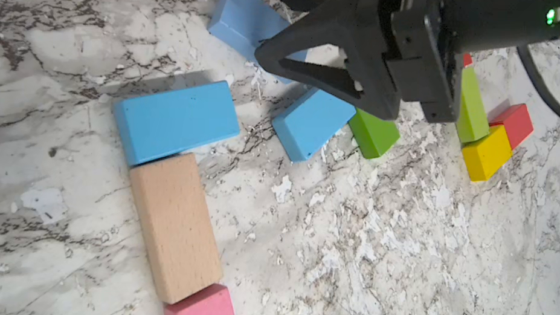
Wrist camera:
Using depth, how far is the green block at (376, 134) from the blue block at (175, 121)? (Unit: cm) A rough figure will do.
15cm
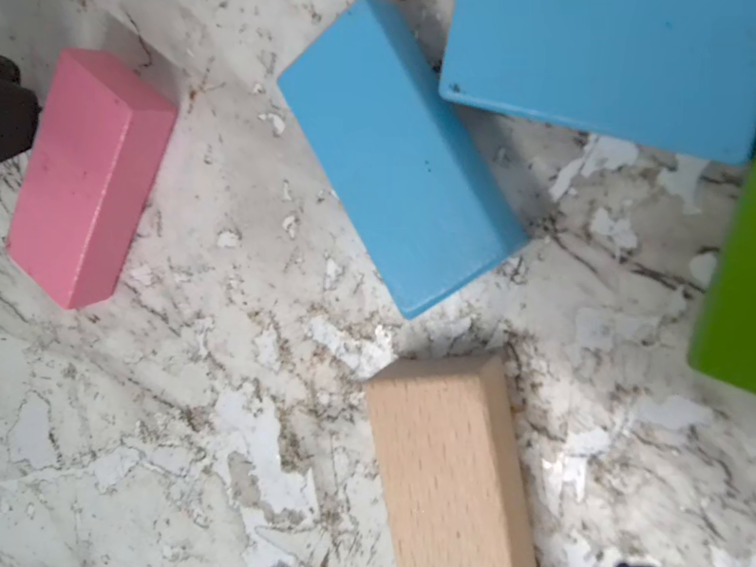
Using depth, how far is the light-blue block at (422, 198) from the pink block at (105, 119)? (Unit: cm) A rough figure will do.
9cm
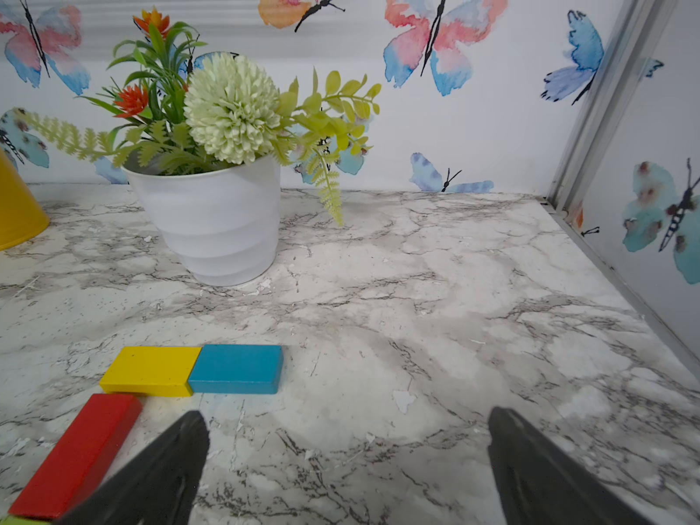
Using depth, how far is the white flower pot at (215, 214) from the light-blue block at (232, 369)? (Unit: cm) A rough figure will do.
11cm
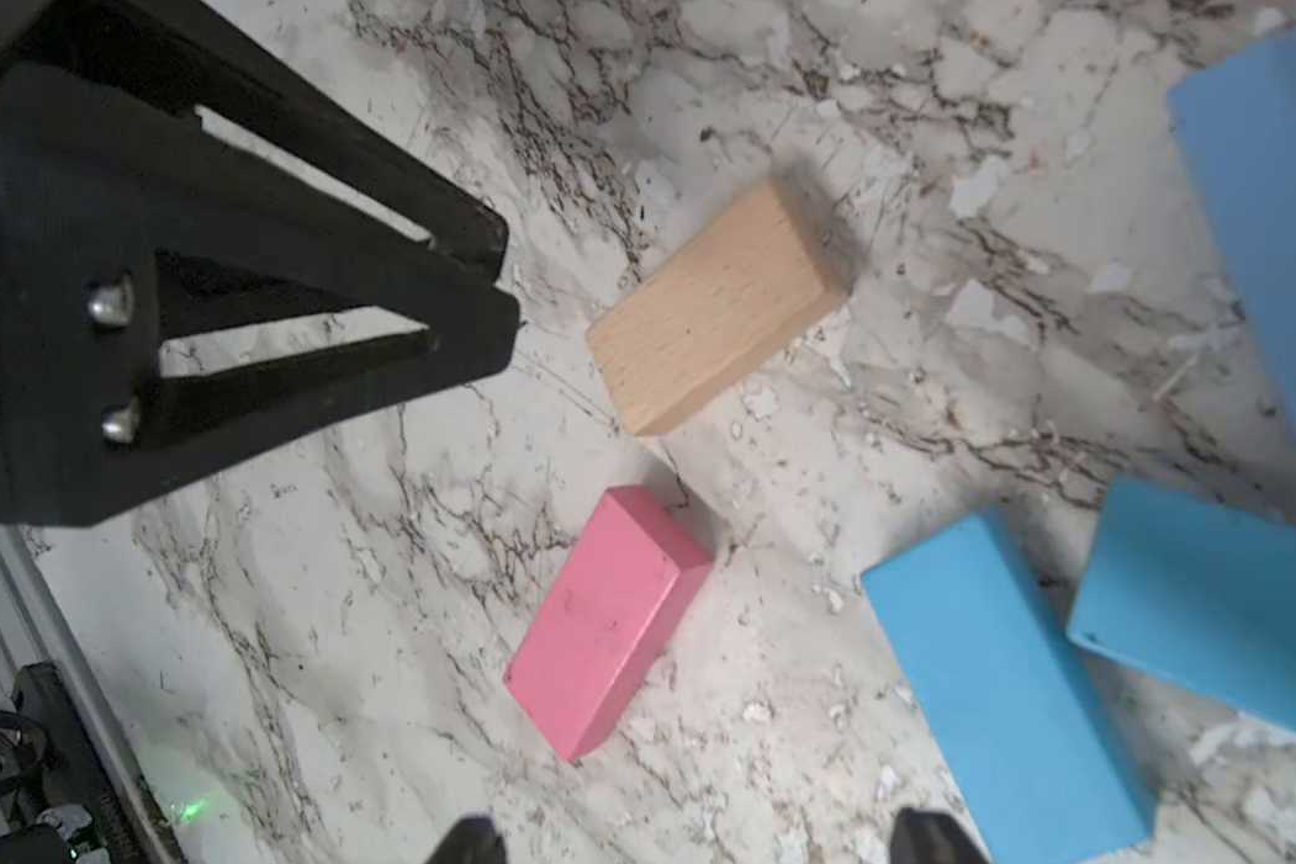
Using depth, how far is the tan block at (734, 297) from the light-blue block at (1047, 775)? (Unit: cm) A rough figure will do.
11cm
